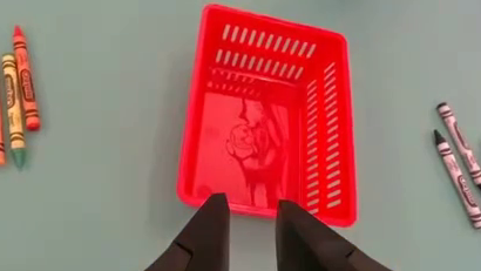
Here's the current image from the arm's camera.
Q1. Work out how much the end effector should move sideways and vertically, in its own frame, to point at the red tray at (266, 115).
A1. 2.9 centimetres right / 2.8 centimetres down.

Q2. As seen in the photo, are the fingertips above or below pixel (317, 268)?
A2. Above.

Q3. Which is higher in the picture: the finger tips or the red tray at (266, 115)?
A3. The red tray at (266, 115).

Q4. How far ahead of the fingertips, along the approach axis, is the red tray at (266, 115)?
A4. 21.1 centimetres.

